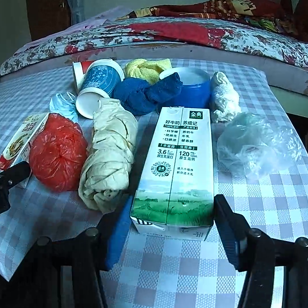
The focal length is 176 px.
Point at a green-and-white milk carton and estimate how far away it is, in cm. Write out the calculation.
Position in the image: (178, 167)
Edge pixels: (142, 170), (213, 175)
Span in pixels = √((213 − 142)² + (175 − 170)²) = 71 px
Actual span ≈ 5.0 cm
Depth = focal length × actual span ÷ span in pixels = 176 × 5.0 ÷ 71 = 12.4 cm
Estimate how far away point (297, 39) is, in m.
0.801
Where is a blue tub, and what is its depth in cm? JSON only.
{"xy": [192, 85], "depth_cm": 20.1}
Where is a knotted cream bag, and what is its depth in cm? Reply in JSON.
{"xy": [110, 153], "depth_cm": 12.9}
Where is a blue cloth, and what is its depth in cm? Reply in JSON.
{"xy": [144, 93], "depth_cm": 21.0}
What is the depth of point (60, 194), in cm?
15.5
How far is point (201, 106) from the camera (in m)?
0.224
